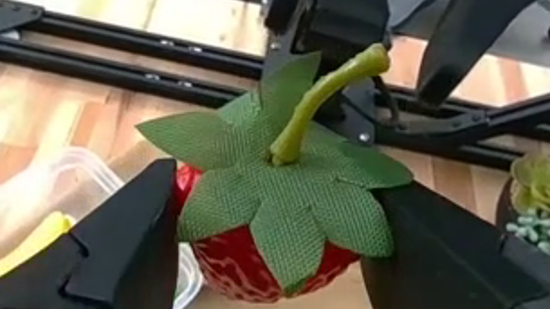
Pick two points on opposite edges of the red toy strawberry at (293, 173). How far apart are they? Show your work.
True size ~ 3.9 cm
Edge pixels: (260, 83), (333, 277)
Size in pixels = sqrt((333 - 260)**2 + (277 - 83)**2) = 207 px
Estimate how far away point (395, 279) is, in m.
0.085
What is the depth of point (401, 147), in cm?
62.4
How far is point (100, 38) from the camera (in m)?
0.661
